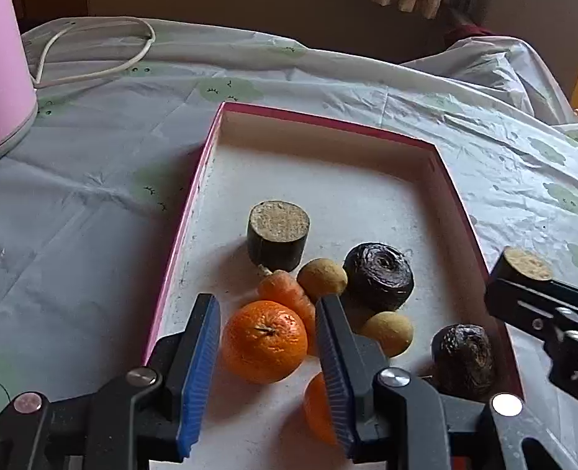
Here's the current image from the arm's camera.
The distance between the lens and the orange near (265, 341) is 15.9 cm.
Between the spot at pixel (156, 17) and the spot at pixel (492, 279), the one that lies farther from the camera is the spot at pixel (156, 17).
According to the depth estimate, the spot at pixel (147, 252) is 22.1 cm from the camera.
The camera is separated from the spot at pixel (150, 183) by 25.9 cm.
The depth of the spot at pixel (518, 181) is 35.8 cm.
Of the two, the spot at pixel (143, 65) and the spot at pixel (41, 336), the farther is the spot at pixel (143, 65).
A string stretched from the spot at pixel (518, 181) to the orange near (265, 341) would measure 34.1 cm.
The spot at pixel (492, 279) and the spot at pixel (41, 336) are 23.9 cm apart.
